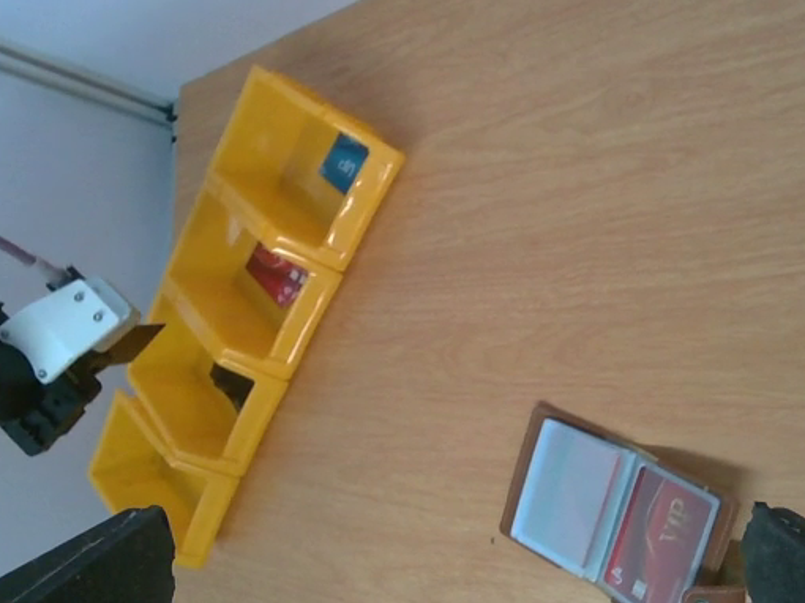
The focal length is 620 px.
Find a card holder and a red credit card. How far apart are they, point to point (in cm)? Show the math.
Card holder: pixel (594, 505), depth ≈ 42.7 cm
Red credit card: pixel (668, 515), depth ≈ 39.0 cm
Gap in the image plane ≈ 3.9 cm
Depth gap = 42.7 − 39.0 = 3.7 cm
Straight-line distance = √(gap in the image plane² + depth gap²) = √(3.9² + 3.7²) = 5.4 cm
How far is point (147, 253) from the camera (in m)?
0.836
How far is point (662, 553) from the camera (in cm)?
38.9
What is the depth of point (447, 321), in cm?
52.5
